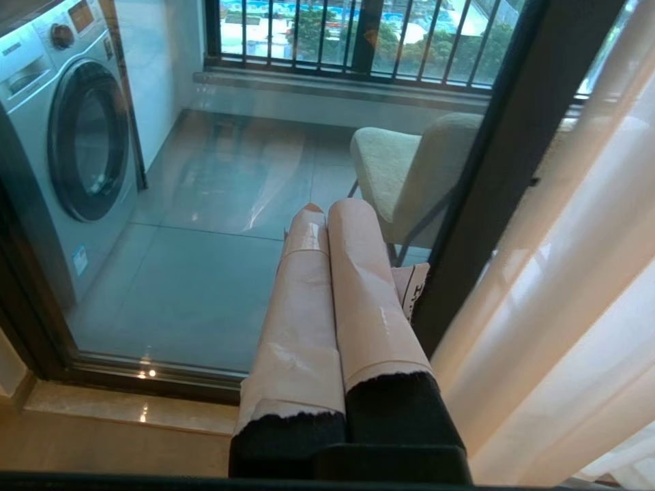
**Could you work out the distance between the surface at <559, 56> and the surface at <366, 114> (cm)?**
The distance is about 25.7 centimeters.

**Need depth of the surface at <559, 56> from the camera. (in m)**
About 0.574 meters.

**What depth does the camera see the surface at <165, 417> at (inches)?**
Maybe 46.3 inches.

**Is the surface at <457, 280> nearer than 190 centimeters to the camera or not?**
yes

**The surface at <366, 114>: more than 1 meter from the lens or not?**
no

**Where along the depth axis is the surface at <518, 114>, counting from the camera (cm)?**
It's roughly 62.7 centimeters from the lens.

